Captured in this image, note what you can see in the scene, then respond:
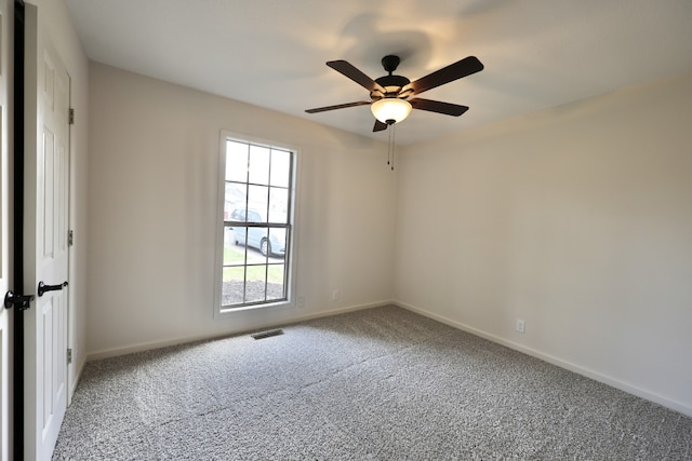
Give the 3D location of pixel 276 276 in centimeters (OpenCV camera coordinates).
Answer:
(-81, 54, 356)

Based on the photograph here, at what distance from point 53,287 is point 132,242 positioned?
4.46 ft

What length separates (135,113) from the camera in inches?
100

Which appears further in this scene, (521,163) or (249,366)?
(521,163)

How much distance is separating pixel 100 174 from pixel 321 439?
8.28ft

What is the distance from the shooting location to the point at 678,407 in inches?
85.7

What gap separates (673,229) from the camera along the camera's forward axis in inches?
87.8

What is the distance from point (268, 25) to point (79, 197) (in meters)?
1.71

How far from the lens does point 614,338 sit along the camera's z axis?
98.1 inches

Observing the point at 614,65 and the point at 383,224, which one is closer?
the point at 614,65

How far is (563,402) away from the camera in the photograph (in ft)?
7.29

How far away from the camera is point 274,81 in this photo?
2.56 meters

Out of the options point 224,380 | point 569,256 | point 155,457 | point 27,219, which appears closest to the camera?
point 27,219

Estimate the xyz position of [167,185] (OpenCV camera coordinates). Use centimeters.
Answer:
(-158, -40, 271)

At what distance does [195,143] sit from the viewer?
2824 millimetres

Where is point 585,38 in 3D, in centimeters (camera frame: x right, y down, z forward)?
(141, -113, 181)

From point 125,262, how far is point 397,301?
3287mm

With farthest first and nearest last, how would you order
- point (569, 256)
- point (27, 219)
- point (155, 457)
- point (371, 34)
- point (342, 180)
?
point (342, 180) > point (569, 256) > point (371, 34) > point (155, 457) > point (27, 219)

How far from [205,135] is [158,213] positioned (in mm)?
831

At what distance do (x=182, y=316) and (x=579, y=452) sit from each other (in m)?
3.09

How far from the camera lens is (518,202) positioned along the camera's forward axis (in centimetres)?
312

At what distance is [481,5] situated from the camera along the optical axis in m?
1.59

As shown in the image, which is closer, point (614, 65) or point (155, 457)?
point (155, 457)
